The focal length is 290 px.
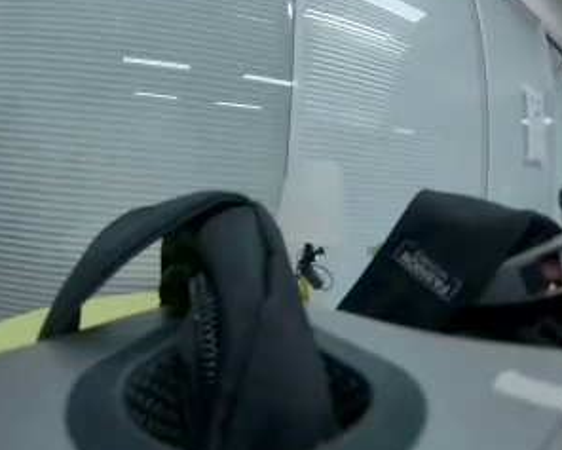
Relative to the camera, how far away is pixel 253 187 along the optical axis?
82.8cm

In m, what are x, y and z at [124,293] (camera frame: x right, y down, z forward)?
(-0.422, 0.207, 0.731)

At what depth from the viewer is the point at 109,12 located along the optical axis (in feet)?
1.795

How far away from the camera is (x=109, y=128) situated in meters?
0.627

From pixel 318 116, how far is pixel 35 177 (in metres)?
0.852

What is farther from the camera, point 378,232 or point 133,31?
point 378,232

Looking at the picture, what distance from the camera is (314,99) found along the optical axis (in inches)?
33.71

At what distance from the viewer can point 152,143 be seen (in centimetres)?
68.4

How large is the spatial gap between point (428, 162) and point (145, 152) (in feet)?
3.492

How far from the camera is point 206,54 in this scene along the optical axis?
69.0 cm

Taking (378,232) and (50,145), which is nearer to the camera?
(50,145)

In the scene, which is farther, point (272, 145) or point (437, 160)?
point (437, 160)

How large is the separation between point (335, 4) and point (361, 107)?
0.385m

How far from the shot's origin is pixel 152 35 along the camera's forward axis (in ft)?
2.019

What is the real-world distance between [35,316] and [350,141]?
1.018m

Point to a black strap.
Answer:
(232, 335)

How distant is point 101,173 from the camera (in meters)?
0.644

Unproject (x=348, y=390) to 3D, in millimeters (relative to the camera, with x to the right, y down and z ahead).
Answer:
(21, 50, 86)
